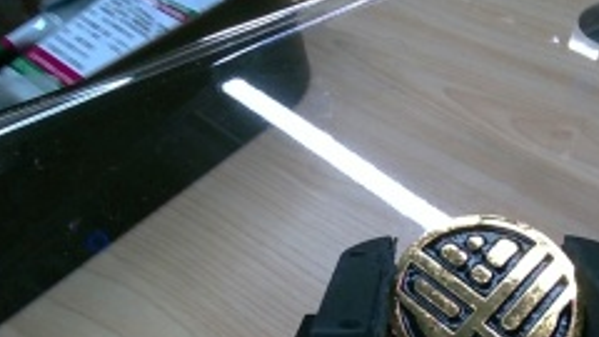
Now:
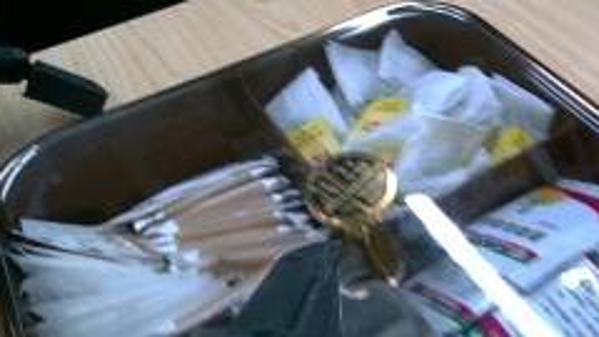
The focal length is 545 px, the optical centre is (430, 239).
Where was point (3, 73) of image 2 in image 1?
moved
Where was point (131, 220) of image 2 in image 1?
out of view
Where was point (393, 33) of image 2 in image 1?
out of view
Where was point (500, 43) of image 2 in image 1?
out of view
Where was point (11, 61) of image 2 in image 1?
moved
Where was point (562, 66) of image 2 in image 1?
out of view
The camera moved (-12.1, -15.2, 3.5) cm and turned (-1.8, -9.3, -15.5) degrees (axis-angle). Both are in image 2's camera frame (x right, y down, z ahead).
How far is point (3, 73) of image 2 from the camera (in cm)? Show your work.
In image 1: it moved, so can't triangulate
Estimated depth ~ 30.9 cm
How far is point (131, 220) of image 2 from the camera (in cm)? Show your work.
In image 1: out of view, so can't triangulate
Estimated depth ~ 24.9 cm
